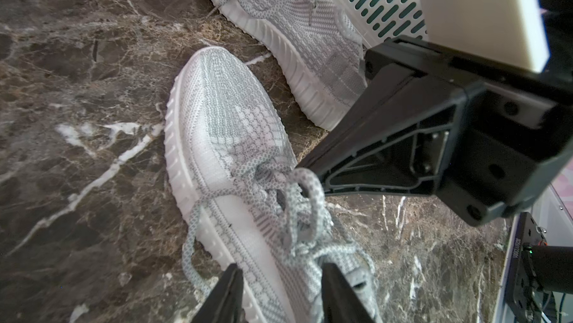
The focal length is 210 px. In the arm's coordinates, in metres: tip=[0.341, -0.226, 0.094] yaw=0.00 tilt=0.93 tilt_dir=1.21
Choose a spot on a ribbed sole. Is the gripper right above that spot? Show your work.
Ribbed sole: at (320, 107)
Where the gripper would land: (257, 266)
Offset right in the picture ≈ 0.063 m
Offset up in the picture ≈ 0.126 m
Picture right, in the arm's axes = (cos(yaw), sin(yaw)) = (cos(0.00), sin(0.00)) = (1.000, 0.000)
Picture up, in the arm's axes = (-sin(yaw), cos(yaw)) = (0.000, 1.000)
Move = offset right × picture right + offset up × picture up = 0.063 × (1.000, 0.000) + 0.126 × (0.000, 1.000) = (0.063, 0.126) m
Goal = tip + move = (0.341, -0.226) + (0.063, 0.126) = (0.404, -0.100) m
Distance to move = √(0.063² + 0.126²) = 0.141 m
Lined up (within 0.02 m)? 0.141 ≥ 0.02, so no
